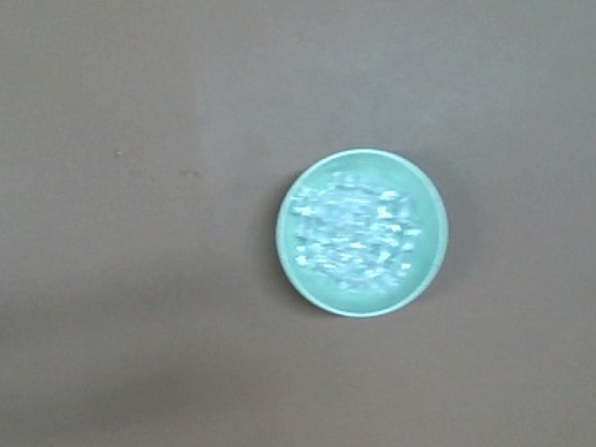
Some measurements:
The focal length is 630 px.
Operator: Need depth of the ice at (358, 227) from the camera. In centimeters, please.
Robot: Approx. 53 cm.
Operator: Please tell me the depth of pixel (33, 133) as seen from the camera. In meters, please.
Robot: Approx. 0.53 m.
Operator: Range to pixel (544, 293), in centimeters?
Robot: Approx. 57 cm.
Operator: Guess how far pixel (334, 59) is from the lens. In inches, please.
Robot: Approx. 21 in.
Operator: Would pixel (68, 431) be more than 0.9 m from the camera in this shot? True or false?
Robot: False.
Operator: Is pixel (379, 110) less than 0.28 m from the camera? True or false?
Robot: False.
